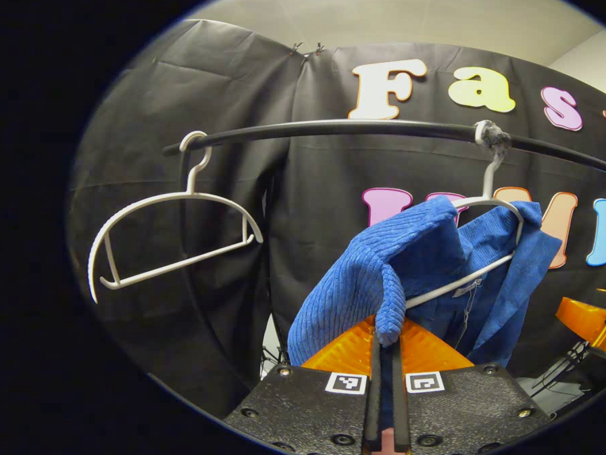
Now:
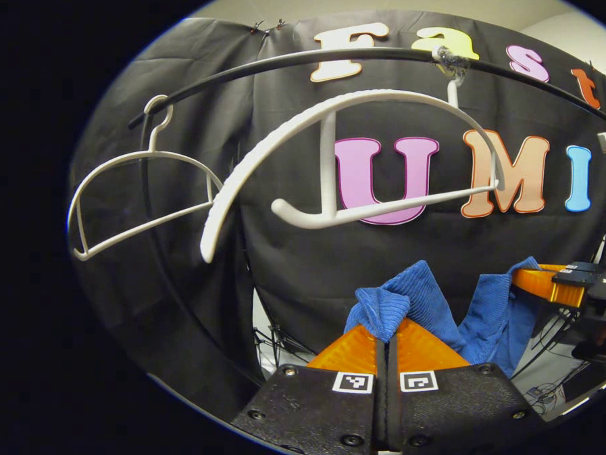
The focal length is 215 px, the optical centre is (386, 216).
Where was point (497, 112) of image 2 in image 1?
[529, 167]
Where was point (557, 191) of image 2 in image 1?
[579, 246]
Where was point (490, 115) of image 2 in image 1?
[521, 170]
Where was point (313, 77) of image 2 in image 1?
[352, 117]
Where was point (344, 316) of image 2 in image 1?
hidden
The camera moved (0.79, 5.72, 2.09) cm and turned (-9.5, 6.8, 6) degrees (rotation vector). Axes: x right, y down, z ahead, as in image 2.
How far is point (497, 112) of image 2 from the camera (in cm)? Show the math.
Same point in image 1: (529, 167)
Lens distortion: too large to triangulate
Estimated depth ≈ 52.7 cm
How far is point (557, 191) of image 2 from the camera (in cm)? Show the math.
Same point in image 1: (579, 246)
Lens distortion: too large to triangulate
Estimated depth ≈ 56.6 cm
